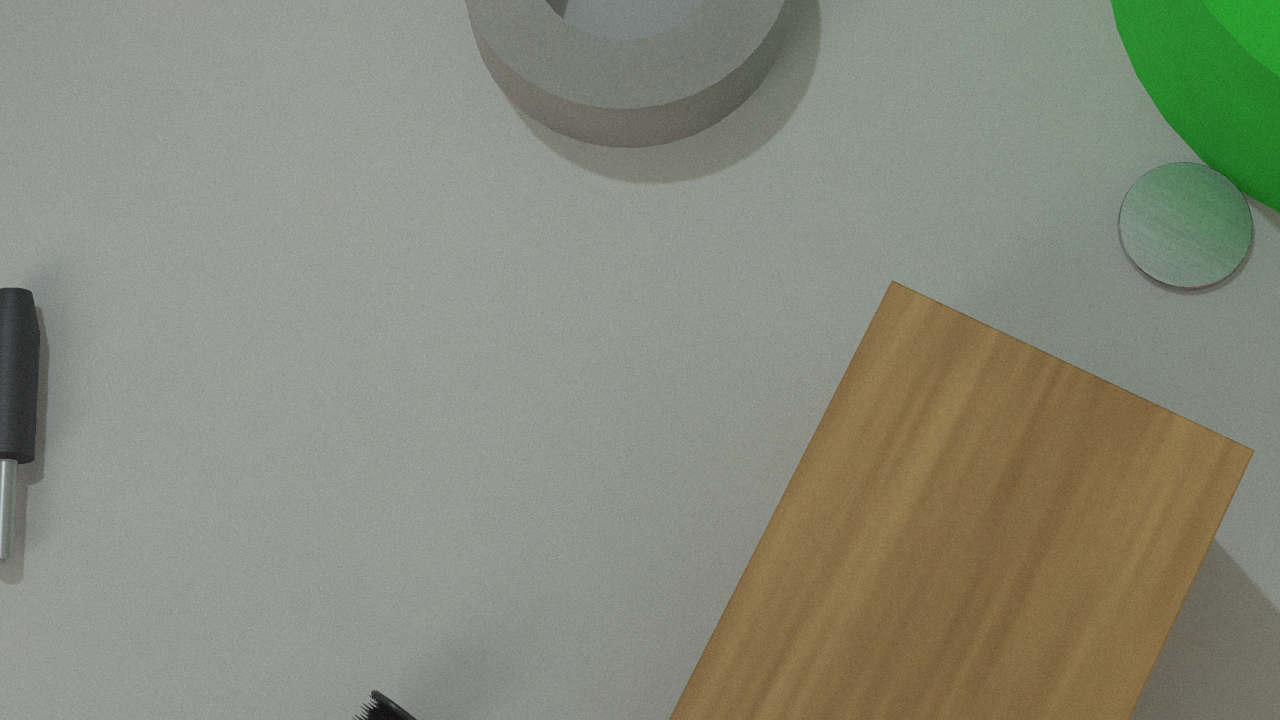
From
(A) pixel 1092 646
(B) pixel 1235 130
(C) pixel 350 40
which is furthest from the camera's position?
(C) pixel 350 40

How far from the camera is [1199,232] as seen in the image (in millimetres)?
474

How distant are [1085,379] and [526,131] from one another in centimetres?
11.8

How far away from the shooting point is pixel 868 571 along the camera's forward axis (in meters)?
0.411

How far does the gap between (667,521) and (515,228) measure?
5.8cm

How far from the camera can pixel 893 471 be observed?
41.5cm

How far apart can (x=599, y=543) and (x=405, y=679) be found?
3.9 centimetres

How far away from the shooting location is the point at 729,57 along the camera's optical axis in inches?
18.41

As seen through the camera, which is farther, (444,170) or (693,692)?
(444,170)

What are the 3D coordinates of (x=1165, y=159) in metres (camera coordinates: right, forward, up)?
(0.090, 0.480, 0.034)

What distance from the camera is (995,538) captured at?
0.411 m

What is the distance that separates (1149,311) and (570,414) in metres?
0.099

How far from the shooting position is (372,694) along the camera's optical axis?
0.446m

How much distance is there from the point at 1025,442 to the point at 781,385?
6.6 centimetres

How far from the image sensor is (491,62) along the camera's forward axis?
47.9 centimetres

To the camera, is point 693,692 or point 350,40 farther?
point 350,40

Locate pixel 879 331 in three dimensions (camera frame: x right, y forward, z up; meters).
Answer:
(0.036, 0.421, 0.004)

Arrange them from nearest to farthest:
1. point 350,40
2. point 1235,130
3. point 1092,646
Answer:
1. point 1092,646
2. point 1235,130
3. point 350,40

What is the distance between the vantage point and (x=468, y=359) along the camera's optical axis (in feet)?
1.558

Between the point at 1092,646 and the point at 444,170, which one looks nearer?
the point at 1092,646

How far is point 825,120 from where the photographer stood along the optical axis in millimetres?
484

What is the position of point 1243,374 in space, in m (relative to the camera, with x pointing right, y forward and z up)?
(0.101, 0.469, -0.002)

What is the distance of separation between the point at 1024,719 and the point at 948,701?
0.037 feet
